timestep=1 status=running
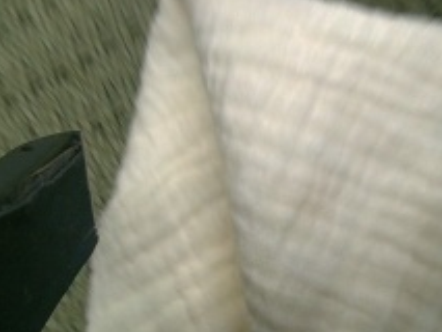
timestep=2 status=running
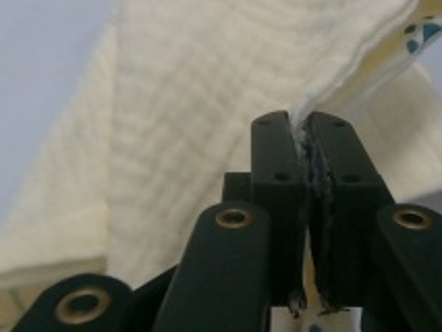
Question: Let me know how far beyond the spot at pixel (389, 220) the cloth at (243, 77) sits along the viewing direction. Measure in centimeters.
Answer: 9.7

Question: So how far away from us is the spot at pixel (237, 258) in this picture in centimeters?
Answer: 6.8

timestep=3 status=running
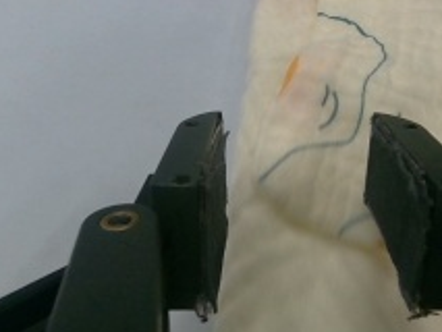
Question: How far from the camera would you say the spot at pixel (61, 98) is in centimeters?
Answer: 15.7

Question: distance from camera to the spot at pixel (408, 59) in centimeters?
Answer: 14.9

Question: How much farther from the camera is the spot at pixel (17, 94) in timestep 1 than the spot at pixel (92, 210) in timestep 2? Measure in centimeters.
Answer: 2.7

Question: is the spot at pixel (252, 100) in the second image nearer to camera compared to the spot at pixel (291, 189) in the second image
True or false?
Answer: False.

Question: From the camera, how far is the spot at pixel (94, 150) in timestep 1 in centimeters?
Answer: 16.9

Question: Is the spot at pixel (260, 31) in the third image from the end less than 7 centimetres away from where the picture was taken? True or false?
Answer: False.

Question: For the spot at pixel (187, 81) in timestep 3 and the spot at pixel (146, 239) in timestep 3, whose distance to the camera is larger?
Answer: spot at pixel (187, 81) in timestep 3

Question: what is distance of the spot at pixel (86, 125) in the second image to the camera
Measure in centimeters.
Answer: 17.6

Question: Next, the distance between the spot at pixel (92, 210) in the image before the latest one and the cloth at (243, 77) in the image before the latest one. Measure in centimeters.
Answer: 7.2

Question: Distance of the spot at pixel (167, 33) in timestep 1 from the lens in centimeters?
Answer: 17.0

